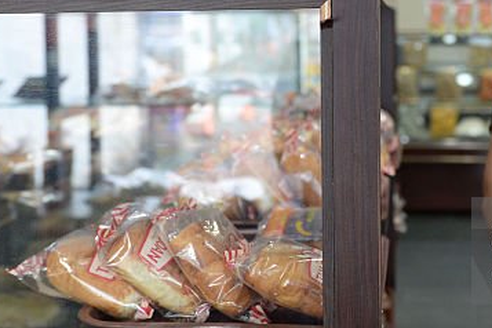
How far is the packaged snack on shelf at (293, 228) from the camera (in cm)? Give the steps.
Endpoints: (259, 227), (322, 234)
True size ~ 9.1 cm
Apparent size = sqrt((322 - 259)**2 + (234 - 227)**2) = 63 px
Focal length ~ 900 px
Distance from the camera = focal length * true size / apparent size = 900 * 9.1 / 63 = 130.0 cm
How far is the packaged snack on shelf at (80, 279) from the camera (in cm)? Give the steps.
Endpoints: (77, 229), (144, 320)
True size ~ 13.3 cm
Apparent size = sqrt((144 - 77)**2 + (320 - 229)**2) = 113 px
Distance from the camera = focal length * true size / apparent size = 900 * 13.3 / 113 = 105.9 cm
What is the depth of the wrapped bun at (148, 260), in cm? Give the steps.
Endpoints: (130, 214), (194, 321)
True size ~ 14.5 cm
Apparent size = sqrt((194 - 130)**2 + (321 - 214)**2) = 125 px
Distance from the camera = focal length * true size / apparent size = 900 * 14.5 / 125 = 104.4 cm
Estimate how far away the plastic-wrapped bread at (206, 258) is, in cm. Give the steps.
Endpoints: (188, 208), (259, 323)
True size ~ 16.1 cm
Apparent size = sqrt((259 - 188)**2 + (323 - 208)**2) = 135 px
Distance from the camera = focal length * true size / apparent size = 900 * 16.1 / 135 = 107.3 cm
